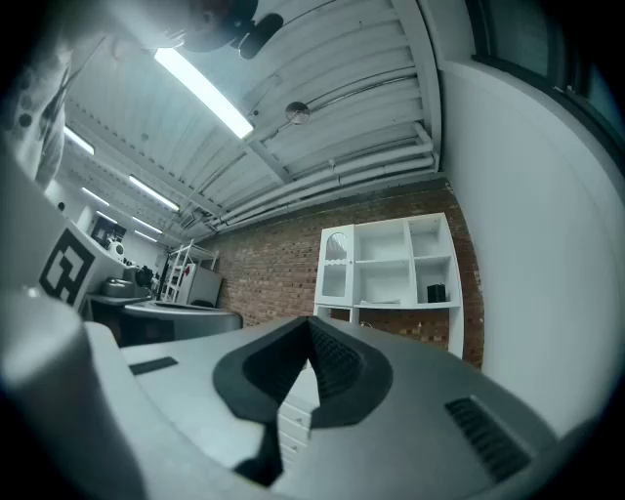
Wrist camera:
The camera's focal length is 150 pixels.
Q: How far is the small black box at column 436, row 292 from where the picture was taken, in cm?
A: 73.6 cm.
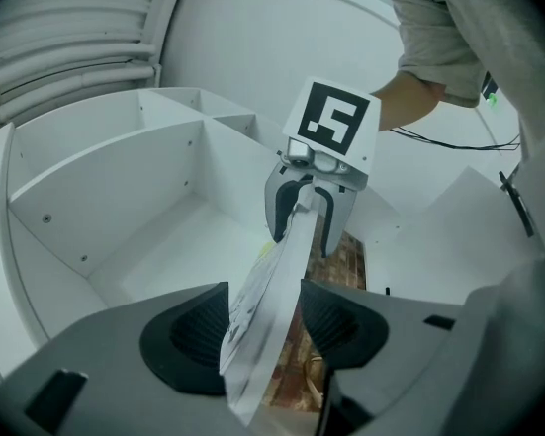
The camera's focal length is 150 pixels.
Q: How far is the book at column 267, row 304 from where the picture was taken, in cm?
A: 12.2 cm.
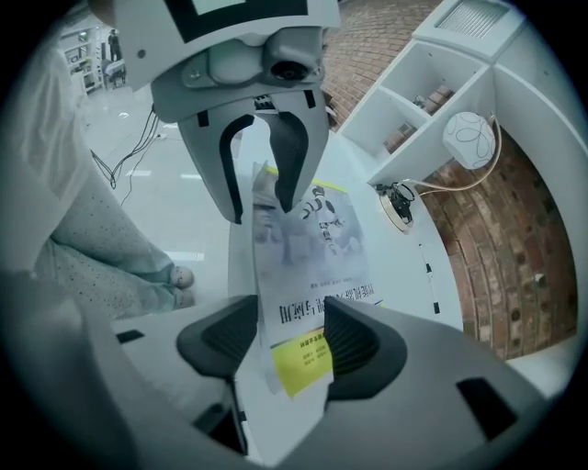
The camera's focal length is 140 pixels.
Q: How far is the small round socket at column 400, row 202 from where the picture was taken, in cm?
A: 31.8 cm.
